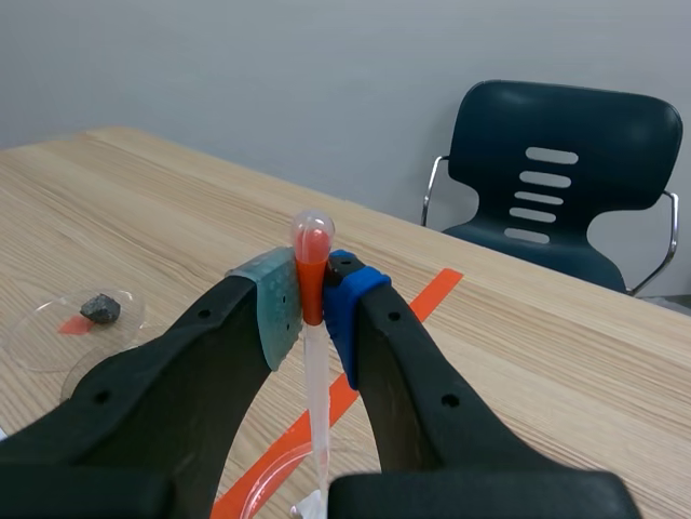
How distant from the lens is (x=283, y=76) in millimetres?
983

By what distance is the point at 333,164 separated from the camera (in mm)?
1120

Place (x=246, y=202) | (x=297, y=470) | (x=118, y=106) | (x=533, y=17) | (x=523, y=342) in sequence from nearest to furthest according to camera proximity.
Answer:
(x=297, y=470) → (x=523, y=342) → (x=246, y=202) → (x=533, y=17) → (x=118, y=106)

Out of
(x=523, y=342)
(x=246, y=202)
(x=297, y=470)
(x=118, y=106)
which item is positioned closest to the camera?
(x=297, y=470)

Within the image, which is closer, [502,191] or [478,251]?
[478,251]

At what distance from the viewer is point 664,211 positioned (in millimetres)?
1047

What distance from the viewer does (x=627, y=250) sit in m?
1.114

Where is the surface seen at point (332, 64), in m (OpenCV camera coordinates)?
(-0.047, -0.446, 0.974)

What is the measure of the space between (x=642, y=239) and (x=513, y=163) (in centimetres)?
45.7

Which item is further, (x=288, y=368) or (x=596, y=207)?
(x=596, y=207)

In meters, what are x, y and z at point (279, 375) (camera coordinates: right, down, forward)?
(-0.051, 0.082, 0.292)

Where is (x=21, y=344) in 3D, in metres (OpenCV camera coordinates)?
(-0.240, 0.063, 0.302)

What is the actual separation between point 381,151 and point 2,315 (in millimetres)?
907

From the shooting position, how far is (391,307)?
9.1 cm

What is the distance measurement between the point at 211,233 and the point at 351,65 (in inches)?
27.13

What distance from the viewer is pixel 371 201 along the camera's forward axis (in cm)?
118.6

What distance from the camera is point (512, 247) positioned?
101.8 cm

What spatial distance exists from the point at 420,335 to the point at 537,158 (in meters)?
0.978

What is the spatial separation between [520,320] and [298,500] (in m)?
0.230

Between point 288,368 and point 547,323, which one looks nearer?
point 288,368

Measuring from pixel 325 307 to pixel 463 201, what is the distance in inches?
42.51

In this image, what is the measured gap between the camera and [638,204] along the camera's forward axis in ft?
2.906

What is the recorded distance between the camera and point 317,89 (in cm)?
100.6
